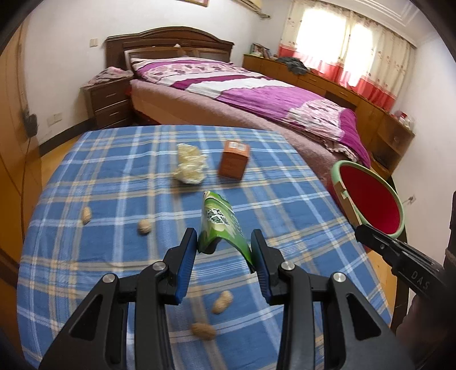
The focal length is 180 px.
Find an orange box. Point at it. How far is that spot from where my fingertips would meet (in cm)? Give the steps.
Where the fingertips would meet: at (225, 233), depth: about 13.1 cm
Orange box: at (236, 153), depth: about 27.0 cm
Forward = object depth - fingertip depth = 27.0 - 13.1 = 13.9 cm
Right of the fingertips: about 1.7 cm
Down from the fingertips: about -8.9 cm
Straight-line distance = sqrt(forward^2 + right^2 + down^2) = sqrt(13.9^2 + 1.7^2 + (-8.9)^2) = 16.6 cm
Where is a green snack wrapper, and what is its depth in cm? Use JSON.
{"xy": [219, 221], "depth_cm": 10.2}
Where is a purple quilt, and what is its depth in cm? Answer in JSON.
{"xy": [323, 121], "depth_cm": 79.4}
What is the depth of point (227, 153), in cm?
27.2
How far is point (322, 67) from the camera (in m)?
2.271
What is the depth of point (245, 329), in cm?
13.8
